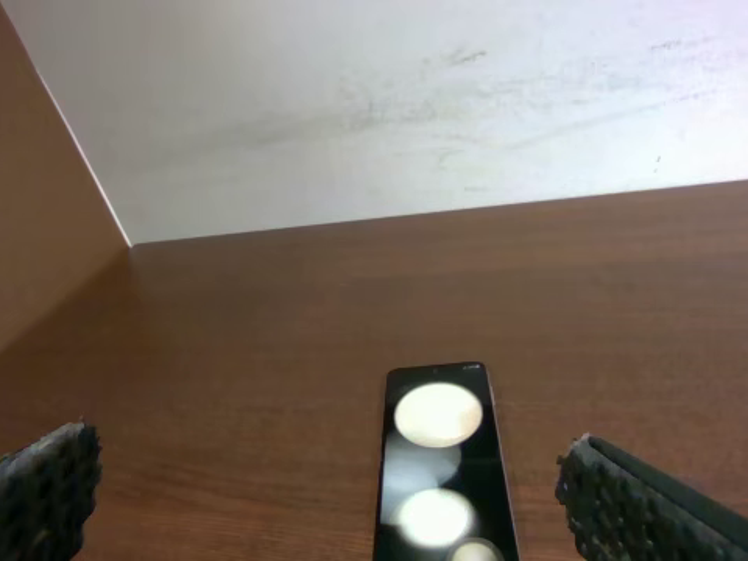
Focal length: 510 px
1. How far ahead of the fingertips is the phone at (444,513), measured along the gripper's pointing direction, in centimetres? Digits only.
11.3
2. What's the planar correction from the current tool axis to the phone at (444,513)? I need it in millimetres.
55 right, then 153 down
